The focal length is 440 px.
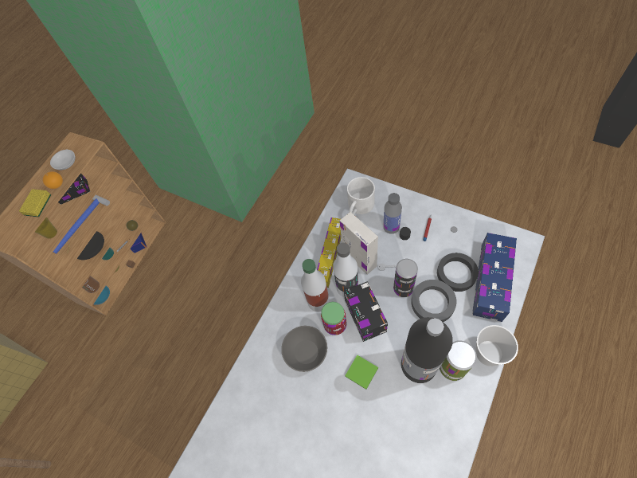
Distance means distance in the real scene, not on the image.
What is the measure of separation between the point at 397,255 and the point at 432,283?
130 mm

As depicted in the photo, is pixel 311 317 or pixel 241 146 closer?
pixel 311 317

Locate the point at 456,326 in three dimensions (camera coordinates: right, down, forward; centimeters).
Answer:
(35.4, 22.3, 113.6)

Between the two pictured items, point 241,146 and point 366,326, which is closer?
point 366,326

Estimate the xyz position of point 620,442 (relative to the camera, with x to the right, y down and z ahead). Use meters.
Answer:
(1.207, 0.813, 1.773)

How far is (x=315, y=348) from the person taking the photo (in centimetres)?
114.0

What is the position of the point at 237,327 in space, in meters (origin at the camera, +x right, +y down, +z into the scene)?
(-0.394, 0.433, 2.162)

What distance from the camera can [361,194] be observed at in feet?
4.442

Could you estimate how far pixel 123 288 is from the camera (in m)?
2.324

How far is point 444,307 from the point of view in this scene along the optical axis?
3.814ft

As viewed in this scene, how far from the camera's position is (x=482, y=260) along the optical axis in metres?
1.152

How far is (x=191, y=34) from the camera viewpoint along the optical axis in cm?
158.7

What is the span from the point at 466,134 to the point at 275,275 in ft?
4.537

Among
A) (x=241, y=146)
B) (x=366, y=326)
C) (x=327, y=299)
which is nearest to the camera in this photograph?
(x=366, y=326)

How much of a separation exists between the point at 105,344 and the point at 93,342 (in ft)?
0.214

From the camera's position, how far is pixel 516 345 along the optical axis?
3.356 ft

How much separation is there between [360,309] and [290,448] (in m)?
0.364

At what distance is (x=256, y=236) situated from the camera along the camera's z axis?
240.2 centimetres

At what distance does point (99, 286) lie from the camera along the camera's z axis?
2.188 meters

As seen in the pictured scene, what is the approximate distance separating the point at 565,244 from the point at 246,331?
1633 mm

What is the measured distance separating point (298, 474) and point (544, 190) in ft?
6.587

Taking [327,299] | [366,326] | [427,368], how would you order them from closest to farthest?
[427,368] < [366,326] < [327,299]

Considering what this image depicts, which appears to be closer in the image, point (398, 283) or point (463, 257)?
point (398, 283)
